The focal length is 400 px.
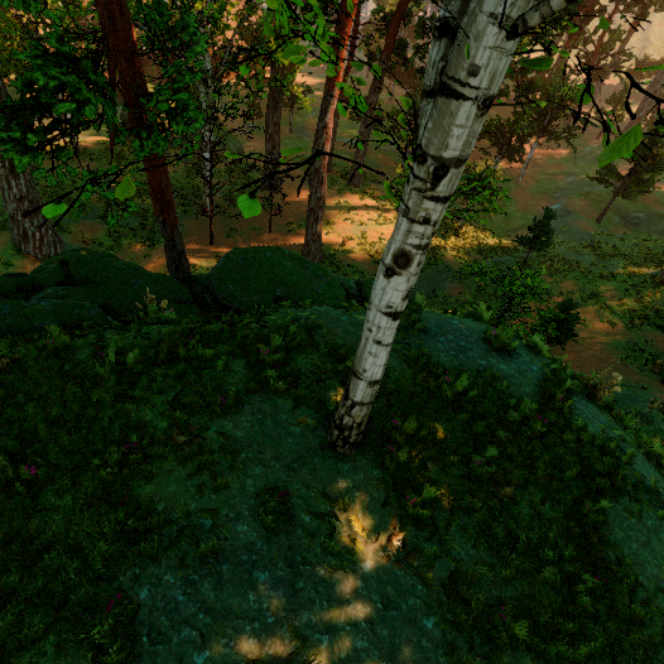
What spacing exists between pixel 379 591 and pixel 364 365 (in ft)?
8.95

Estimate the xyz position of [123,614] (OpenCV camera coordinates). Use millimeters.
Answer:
(-2211, 2961, 4264)

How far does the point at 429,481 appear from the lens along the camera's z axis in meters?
5.96

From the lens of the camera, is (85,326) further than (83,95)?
Yes

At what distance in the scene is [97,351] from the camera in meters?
6.52

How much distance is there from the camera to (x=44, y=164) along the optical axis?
27325 millimetres

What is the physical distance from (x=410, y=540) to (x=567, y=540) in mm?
2389

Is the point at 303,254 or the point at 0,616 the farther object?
the point at 303,254

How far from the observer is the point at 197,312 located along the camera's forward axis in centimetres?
1040

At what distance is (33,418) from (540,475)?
753cm

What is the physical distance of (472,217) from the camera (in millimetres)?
19476

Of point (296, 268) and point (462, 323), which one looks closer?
point (462, 323)

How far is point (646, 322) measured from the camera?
22.7 metres

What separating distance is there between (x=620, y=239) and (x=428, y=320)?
98.1 ft

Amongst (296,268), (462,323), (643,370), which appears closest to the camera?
(462,323)

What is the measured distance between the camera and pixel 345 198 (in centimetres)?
2976

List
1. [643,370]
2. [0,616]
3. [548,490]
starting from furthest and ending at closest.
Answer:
[643,370], [548,490], [0,616]

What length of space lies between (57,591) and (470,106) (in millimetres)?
6016

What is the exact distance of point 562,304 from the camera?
1828cm

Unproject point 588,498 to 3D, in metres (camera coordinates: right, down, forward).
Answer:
(4.03, 2.60, 6.64)

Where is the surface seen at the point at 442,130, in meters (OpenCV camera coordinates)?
(0.82, -1.52, 3.03)

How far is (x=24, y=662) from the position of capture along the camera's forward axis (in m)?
3.88

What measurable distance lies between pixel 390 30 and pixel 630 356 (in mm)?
24244
